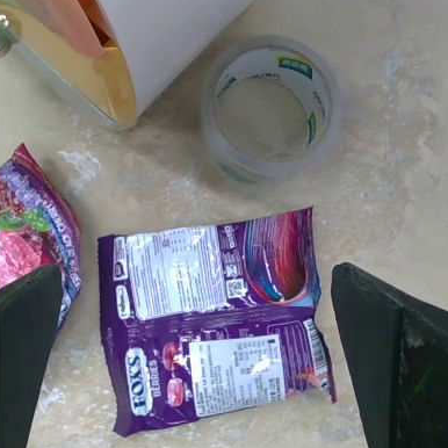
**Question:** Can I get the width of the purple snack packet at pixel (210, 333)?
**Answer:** 14.6 centimeters.

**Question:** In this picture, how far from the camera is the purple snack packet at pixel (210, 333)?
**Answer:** 30.1 centimeters.

